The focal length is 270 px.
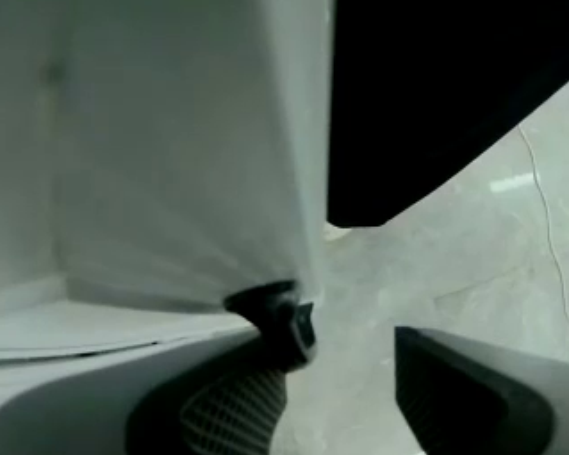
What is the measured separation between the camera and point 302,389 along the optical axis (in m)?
0.586

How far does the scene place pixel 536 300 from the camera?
555mm

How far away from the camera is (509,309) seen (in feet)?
1.855

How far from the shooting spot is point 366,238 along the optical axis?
0.663m

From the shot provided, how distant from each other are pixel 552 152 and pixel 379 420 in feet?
3.386

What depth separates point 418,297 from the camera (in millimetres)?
612

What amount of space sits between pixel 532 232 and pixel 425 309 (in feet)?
1.404

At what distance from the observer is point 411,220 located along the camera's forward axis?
65.6cm

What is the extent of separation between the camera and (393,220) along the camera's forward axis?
0.663m

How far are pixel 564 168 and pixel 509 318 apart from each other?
1.974ft

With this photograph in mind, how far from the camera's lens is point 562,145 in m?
0.630

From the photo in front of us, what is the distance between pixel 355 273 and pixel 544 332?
602 millimetres

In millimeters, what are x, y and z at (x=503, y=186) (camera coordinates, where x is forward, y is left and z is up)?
(638, -663, 115)

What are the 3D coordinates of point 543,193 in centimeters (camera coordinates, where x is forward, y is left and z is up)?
(61.1, -82.4, 9.2)

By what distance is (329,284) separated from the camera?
646mm

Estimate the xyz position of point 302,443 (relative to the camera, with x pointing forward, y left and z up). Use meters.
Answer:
(0.554, -0.017, -0.505)

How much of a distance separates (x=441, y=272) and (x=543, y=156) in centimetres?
60.2

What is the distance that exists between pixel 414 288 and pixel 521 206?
1.466 ft
